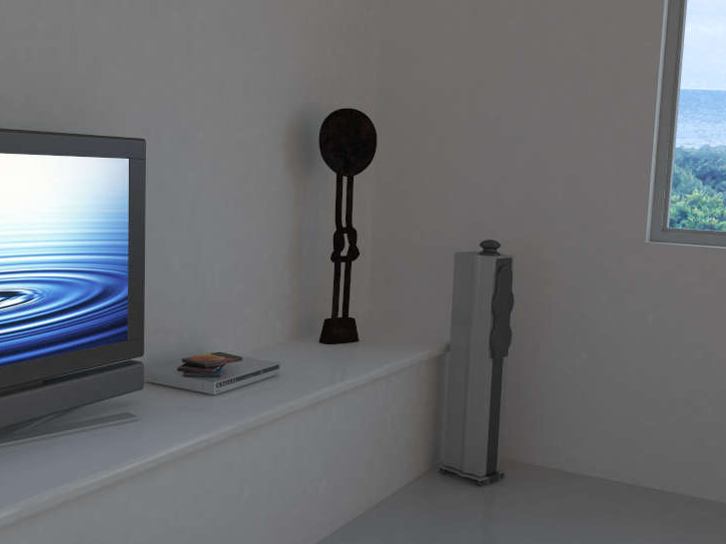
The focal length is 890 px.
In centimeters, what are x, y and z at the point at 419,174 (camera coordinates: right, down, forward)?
(31, -53, 480)

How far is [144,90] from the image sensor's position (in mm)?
3316

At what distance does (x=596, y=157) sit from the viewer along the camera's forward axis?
14.2 ft

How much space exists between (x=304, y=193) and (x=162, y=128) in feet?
3.45

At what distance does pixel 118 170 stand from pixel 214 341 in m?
1.13

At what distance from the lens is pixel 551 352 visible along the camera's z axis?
452cm

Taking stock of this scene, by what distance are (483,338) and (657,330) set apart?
0.85 m

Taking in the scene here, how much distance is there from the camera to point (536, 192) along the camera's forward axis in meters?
4.49

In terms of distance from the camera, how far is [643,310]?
14.0 ft

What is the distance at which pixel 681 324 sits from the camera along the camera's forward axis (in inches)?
165

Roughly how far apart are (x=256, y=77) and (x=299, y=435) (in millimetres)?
1599

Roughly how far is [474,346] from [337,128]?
4.03 feet

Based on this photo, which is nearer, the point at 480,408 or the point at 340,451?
the point at 340,451

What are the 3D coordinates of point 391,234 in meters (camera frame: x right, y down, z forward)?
(0.16, -0.21, 4.91)

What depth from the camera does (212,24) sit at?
362 centimetres

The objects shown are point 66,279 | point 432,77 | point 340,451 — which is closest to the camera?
point 66,279

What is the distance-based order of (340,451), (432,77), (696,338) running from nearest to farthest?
(340,451), (696,338), (432,77)

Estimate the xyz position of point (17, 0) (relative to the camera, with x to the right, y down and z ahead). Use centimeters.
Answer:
(-109, -85, 279)

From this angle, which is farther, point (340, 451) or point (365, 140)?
point (365, 140)

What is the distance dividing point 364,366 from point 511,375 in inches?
44.7

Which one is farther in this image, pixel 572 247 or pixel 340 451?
pixel 572 247

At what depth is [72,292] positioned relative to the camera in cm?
278

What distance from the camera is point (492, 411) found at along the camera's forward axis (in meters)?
4.27
